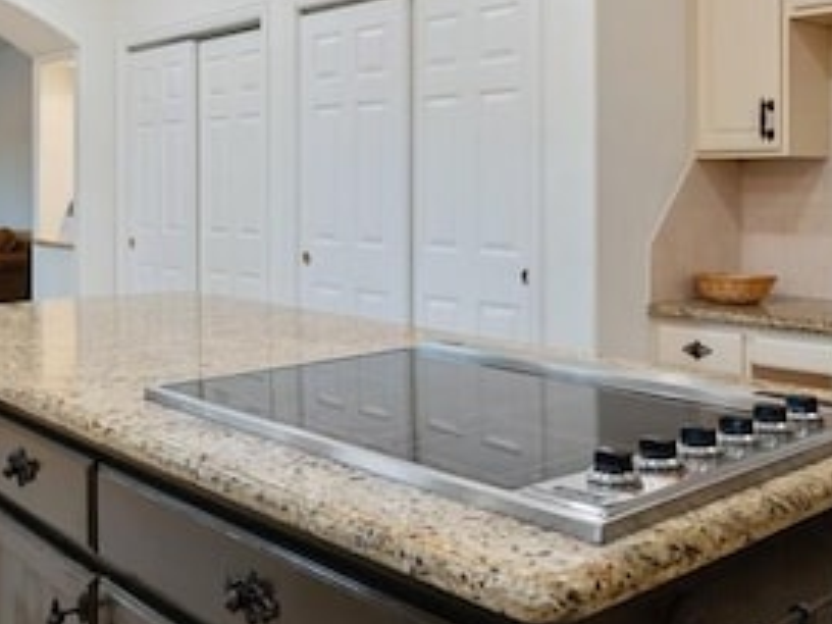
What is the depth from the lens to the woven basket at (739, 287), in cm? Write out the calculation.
Opposite edges: (691, 283), (775, 285)
Physical span across the view ≈ 28.8 cm
Span in pixels = √((775 − 691)² + (285 − 283)²) = 84 px
Focal length ≈ 1060 px
Distance from the camera = focal length × physical span ÷ span in pixels = 1060 × 28.8 ÷ 84 = 363.4 cm
